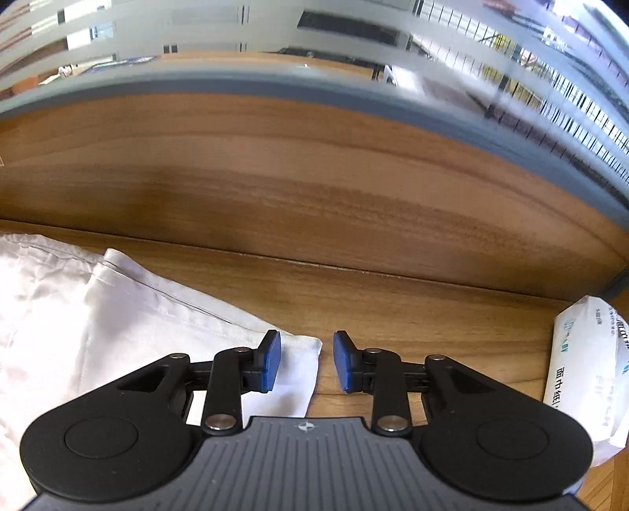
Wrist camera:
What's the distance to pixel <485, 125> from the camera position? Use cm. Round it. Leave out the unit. 13
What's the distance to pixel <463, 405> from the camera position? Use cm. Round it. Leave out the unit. 6
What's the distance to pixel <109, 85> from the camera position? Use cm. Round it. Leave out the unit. 11
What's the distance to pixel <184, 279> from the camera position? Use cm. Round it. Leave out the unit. 21
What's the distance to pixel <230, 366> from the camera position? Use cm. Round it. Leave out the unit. 8
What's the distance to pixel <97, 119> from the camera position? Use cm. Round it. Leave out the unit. 13
